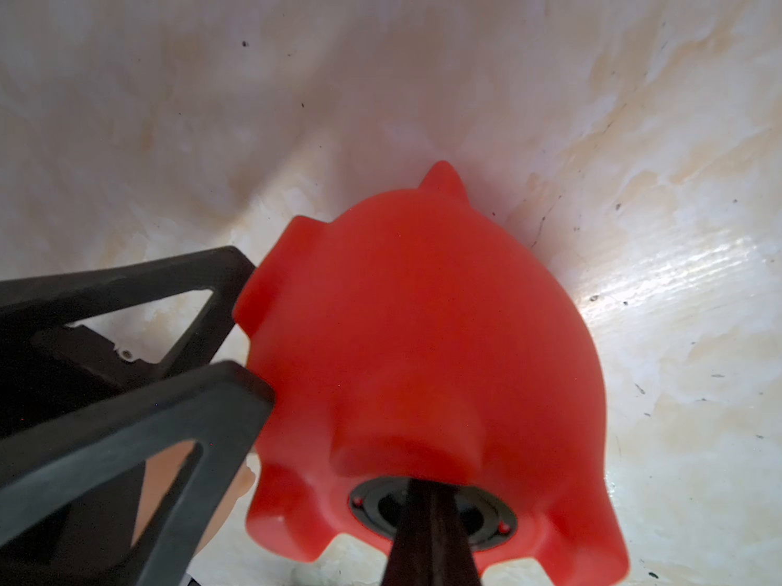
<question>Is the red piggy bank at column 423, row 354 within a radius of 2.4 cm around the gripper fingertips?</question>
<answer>No.</answer>
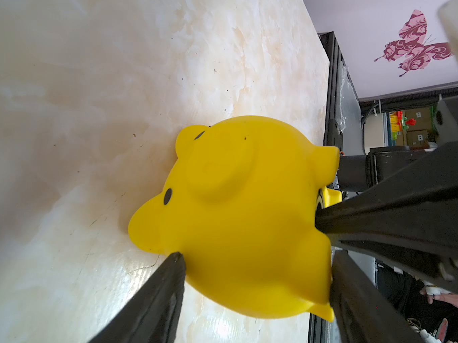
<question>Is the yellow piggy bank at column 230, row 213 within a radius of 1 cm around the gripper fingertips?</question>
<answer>No.</answer>
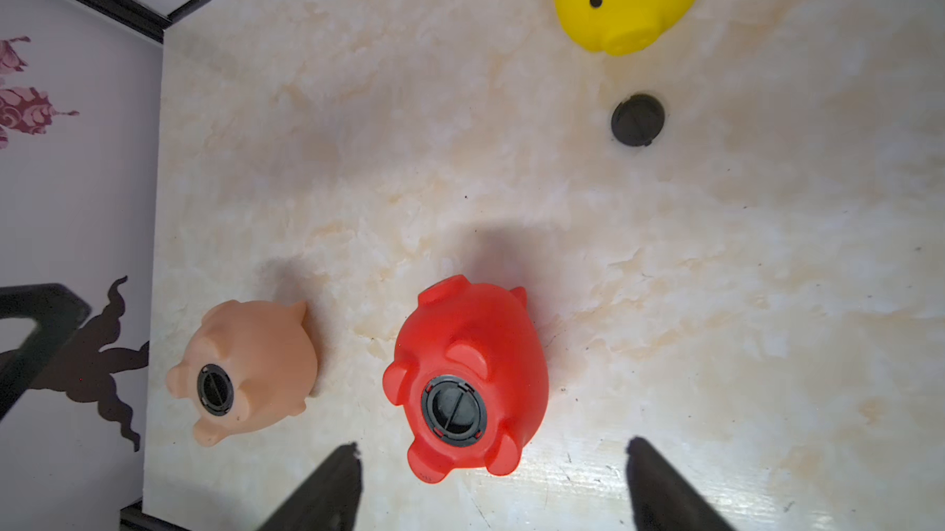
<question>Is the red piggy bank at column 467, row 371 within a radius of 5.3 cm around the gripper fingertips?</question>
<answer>No.</answer>
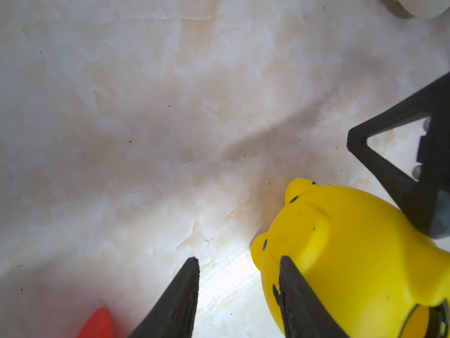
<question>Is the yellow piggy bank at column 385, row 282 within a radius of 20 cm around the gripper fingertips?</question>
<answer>Yes.</answer>
